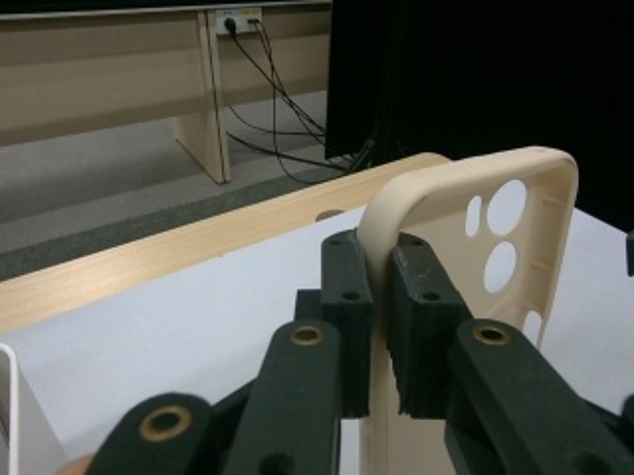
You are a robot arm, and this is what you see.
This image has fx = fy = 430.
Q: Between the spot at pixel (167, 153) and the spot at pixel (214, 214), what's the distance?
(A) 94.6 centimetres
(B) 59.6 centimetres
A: B
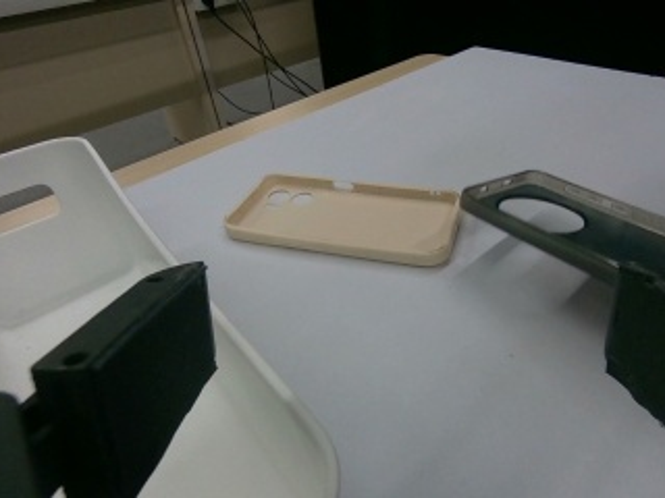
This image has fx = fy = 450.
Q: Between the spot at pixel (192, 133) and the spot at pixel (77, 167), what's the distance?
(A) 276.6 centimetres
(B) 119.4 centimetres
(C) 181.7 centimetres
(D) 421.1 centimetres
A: C
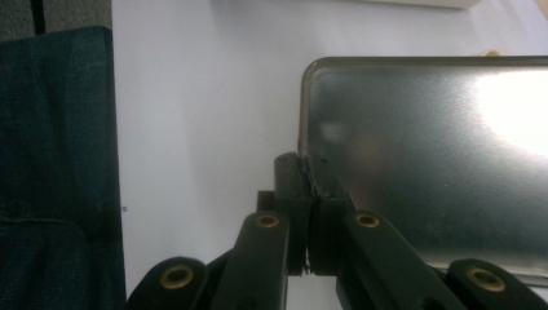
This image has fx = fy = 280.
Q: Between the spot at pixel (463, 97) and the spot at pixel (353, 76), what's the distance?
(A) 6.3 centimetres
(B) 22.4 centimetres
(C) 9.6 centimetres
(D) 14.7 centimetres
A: A
